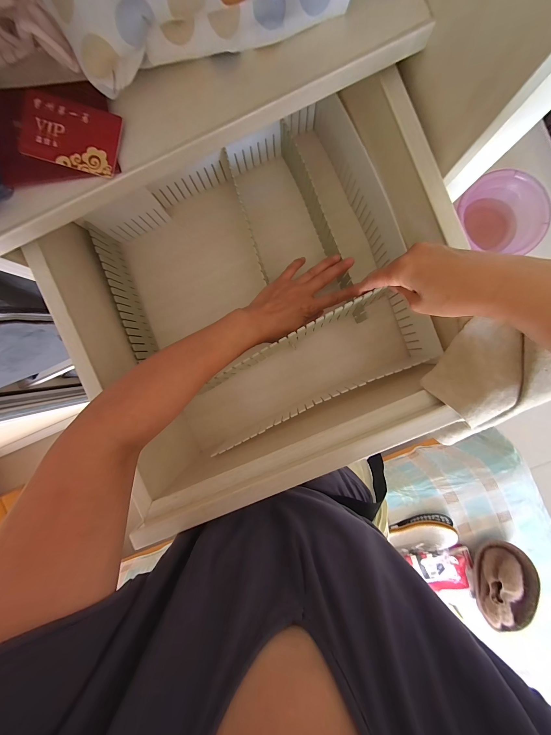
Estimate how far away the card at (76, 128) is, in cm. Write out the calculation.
Opposite edges: (21, 119), (119, 150)
Physical span: about 9.4 cm
Span in the image = sqrt((119 - 21)^2 + (150 - 119)^2) = 103 px
Focal length: about 260 px
Depth = focal length * physical span / span in the image = 260 * 9.4 / 103 = 23.7 cm
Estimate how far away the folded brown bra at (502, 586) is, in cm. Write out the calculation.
Opposite edges: (504, 541), (504, 631)
Physical span: about 24.5 cm
Span in the image = 631 - 541 = 90 px
Depth = focal length * physical span / span in the image = 260 * 24.5 / 90 = 70.8 cm
